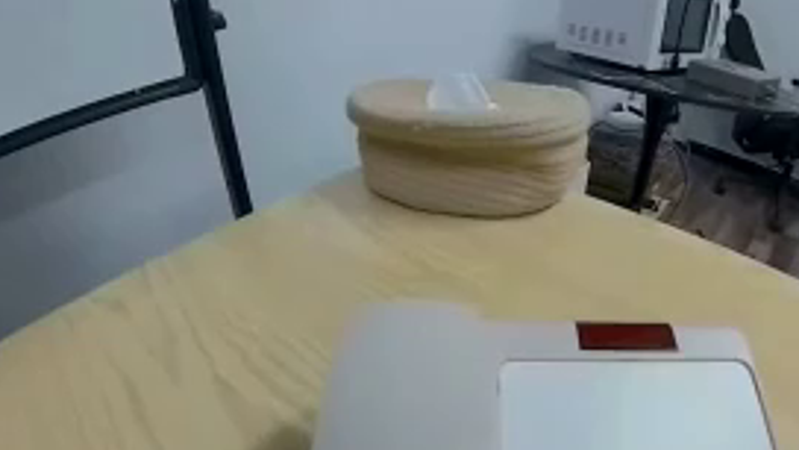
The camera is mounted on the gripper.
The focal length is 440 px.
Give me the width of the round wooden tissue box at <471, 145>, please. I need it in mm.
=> I'd estimate 87 mm.
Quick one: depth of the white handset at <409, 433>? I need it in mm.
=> About 107 mm.
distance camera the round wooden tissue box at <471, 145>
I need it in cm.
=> 32.0 cm or so.
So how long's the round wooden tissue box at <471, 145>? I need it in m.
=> 0.188 m or so.
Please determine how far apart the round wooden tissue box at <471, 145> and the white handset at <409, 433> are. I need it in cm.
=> About 26.2 cm, straight-line.
